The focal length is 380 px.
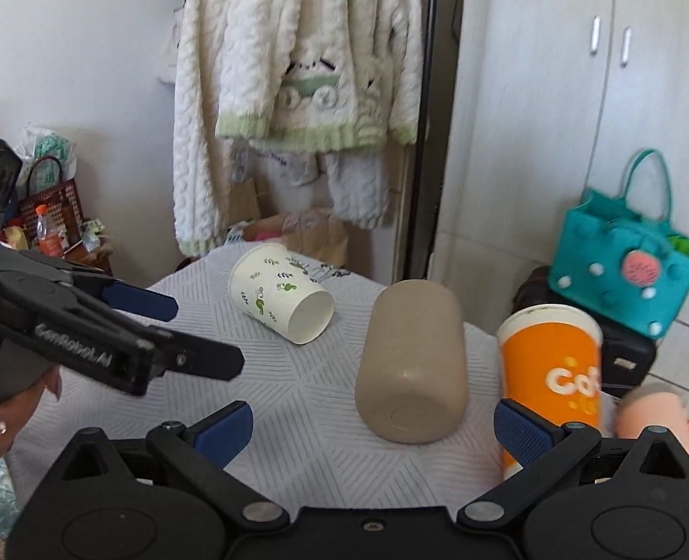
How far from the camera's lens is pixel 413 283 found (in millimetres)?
285

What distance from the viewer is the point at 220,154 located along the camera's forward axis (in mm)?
907

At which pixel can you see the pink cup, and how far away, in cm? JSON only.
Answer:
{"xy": [655, 416], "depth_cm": 18.7}

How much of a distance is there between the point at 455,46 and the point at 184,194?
92.8cm

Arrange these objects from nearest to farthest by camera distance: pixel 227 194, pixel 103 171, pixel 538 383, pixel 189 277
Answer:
pixel 538 383
pixel 189 277
pixel 227 194
pixel 103 171

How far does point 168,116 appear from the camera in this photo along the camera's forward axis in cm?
124.7

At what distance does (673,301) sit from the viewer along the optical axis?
0.52 meters

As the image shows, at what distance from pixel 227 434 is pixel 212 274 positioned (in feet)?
1.11

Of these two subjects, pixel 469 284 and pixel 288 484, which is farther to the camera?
pixel 469 284

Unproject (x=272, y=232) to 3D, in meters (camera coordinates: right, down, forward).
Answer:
(-0.223, -0.151, 1.150)

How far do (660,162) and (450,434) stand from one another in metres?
0.79

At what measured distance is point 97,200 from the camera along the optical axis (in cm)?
112.7

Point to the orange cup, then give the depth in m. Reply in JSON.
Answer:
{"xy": [552, 376], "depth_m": 0.211}

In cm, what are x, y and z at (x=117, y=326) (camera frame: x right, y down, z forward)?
(-8.7, 1.5, 12.4)

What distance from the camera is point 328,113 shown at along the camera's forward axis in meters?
0.69

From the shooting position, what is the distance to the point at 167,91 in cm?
119.6

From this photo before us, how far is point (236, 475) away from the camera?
219mm

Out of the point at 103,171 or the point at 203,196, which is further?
the point at 103,171

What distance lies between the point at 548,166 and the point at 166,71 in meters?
1.28
